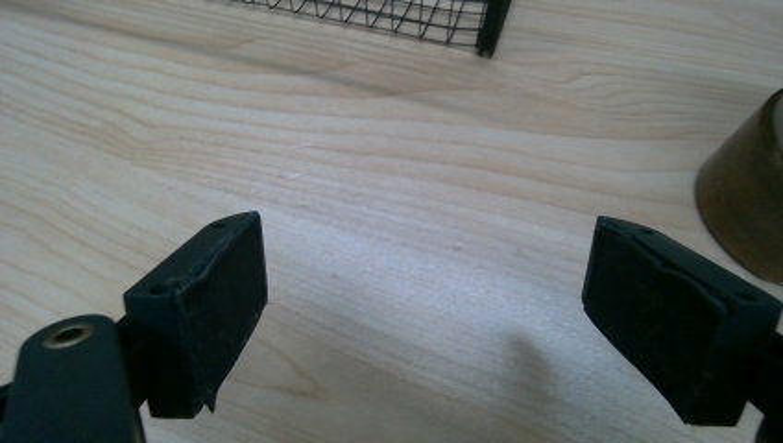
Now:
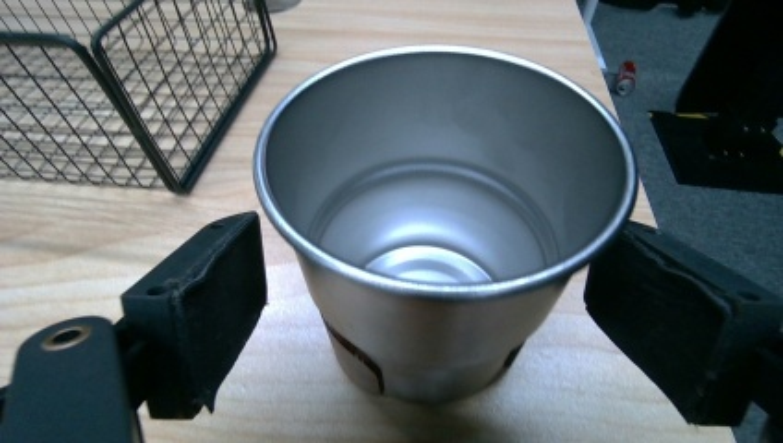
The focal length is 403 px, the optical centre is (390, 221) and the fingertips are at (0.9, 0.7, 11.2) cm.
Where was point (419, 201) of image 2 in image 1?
out of view
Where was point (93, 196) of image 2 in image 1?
[387, 44]
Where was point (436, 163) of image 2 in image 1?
out of view
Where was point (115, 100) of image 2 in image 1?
out of view
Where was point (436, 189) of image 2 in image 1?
out of view
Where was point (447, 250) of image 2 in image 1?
out of view
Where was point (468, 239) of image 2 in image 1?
out of view
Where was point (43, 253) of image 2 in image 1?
[358, 90]
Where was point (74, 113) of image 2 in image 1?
out of view
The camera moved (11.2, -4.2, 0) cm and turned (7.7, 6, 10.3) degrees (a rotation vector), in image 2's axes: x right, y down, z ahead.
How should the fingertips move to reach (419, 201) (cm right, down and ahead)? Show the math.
Match in image 1: out of view, so can't triangulate
Depth: about 12.7 cm
Right of the camera = (x - centre x) * depth / focal length = (419 - 390) * 12.7 / 403 = 0.9 cm
Down from the camera = (y - centre y) * depth / focal length = (201 - 221) * 12.7 / 403 = -0.6 cm
From the fingertips = (right, down, depth) - fingertips = (0.9, -0.6, 12.7) - (0.9, 0.7, 11.2) = (0.0, -1.3, 1.5) cm
Would closing now pinch that exact spot? no
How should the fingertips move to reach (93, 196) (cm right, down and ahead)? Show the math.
Match in image 1: (387, 44)
Lens distortion: small
Without the rotation = (387, 44) rotated by (-7.7, -6, -10.3) degrees = (320, 111)
Disparity in x = 320 - 93 = 227 px
Pixels from centre = 320 - 390 = -70 px
Depth = (focal length * move right - pixels from centre * move ahead) / disparity = (403 * 11.2 - (-70) * 0) / 227 = (4513.6 - 0) / 227 = 4513.6 / 227 = 19.9 cm
Right of the camera: about -14.9 cm
Down from the camera: about -1.2 cm
From the fingertips = (right, down, depth) - fingertips = (-14.9, -1.2, 19.9) - (0.9, 0.7, 11.2) = (-15.8, -1.9, 8.7) cm
Would closing now pinch that exact spot? no
